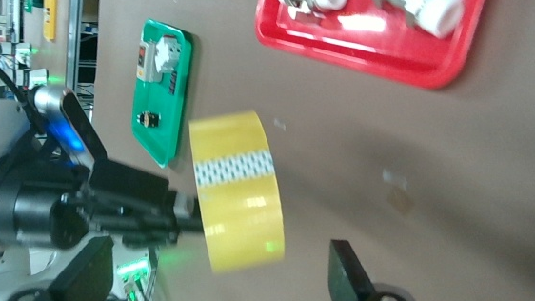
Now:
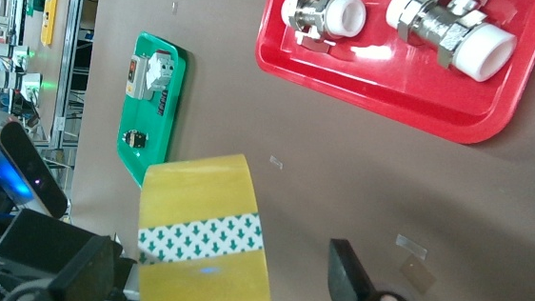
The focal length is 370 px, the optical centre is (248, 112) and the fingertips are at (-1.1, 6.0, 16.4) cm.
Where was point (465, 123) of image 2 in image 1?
[429, 72]
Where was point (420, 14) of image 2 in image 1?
out of view
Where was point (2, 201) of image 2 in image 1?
[60, 154]
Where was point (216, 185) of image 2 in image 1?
[239, 133]
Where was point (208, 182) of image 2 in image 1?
[233, 132]
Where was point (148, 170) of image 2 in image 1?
[191, 127]
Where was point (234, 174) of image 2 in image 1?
[251, 126]
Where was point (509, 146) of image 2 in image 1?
[464, 87]
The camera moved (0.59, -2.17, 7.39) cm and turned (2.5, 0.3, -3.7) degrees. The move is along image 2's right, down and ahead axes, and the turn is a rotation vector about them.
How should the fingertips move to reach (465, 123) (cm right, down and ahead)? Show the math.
Match in image 1: (429, 72)
Lens distortion: small
With the camera's turn undone = (429, 72) rotated by (-2.5, -0.3, 3.7) degrees = (428, 100)
Parallax in x = 428 - 465 = -37 px
Pixels from centre = 428 - 248 = 180 px
Depth = (focal length * move right - pixels from centre * move ahead) / parallax = (370 * 0.59 - 180 * 7.39) / (-37) = (218.3 - 1330.2) / (-37) = -1111.9 / (-37) = 30.1 cm
Right of the camera ≈ 17.9 cm
Down from the camera ≈ 0.9 cm
Offset = (right, down, depth) - fingertips = (17.9, 0.9, 30.1) - (-1.1, 6.0, 16.4) = (19.0, -5.1, 13.7) cm
Between the fingers? no
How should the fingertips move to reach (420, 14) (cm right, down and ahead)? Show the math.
Match in image 1: out of view, so can't triangulate
Depth ≈ 31.4 cm
Right of the camera = (x - centre x) * depth / focal length = (420 - 248) * 31.4 / 370 = 14.6 cm
Down from the camera = (y - centre y) * depth / focal length = (14 - 112) * 31.4 / 370 = -8.3 cm
Offset = (right, down, depth) - fingertips = (14.6, -8.3, 31.4) - (-1.1, 6.0, 16.4) = (15.7, -14.3, 15.0) cm
Between the fingers? no
